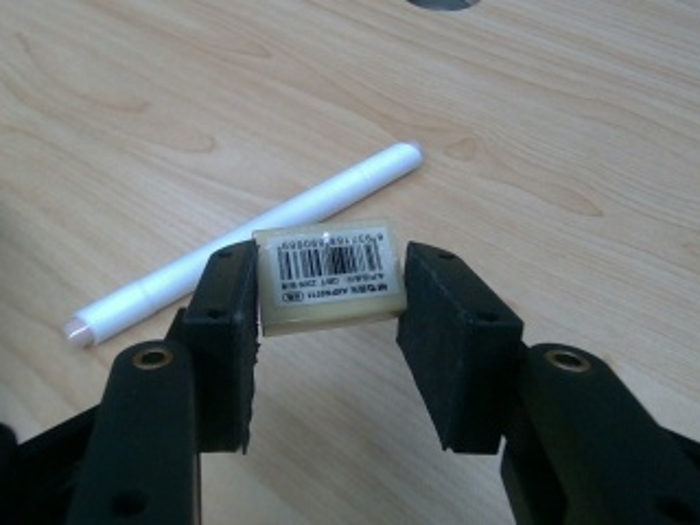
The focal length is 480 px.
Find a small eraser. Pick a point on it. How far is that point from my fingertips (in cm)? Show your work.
Where the fingertips would meet: at (321, 289), depth ≈ 11.2 cm
Small eraser: at (329, 276), depth ≈ 10.0 cm
Forward = object depth − fingertip depth = 10.0 − 11.2 = -1.2 cm
Right of the fingertips ≈ 0.1 cm
Down from the fingertips ≈ -0.3 cm
Straight-line distance = √(forward² + right² + down²) = √((-1.2)² + 0.1² + (-0.3)²) = 1.2 cm
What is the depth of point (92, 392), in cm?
15.3
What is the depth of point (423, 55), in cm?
23.3
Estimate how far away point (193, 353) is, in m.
0.07
